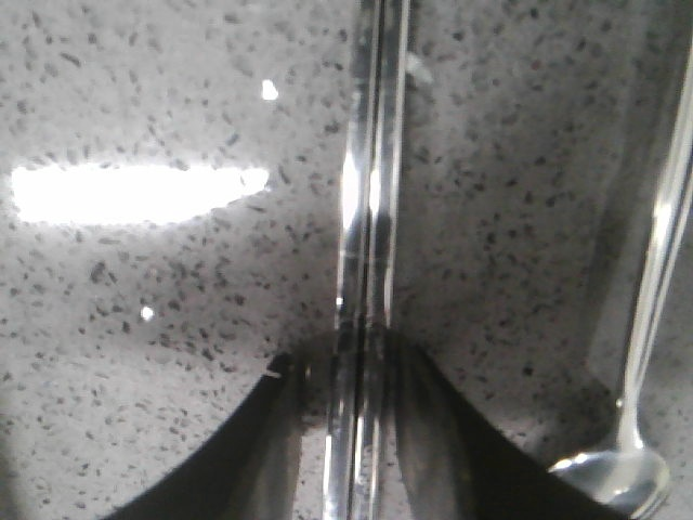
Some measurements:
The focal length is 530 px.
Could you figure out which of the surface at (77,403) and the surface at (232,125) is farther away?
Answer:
Looks like the surface at (77,403).
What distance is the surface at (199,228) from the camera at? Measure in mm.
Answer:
Looks like 112 millimetres.
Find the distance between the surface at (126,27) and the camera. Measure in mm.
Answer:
Depth: 98 millimetres.
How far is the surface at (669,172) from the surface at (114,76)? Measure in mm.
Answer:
Close to 111 millimetres.
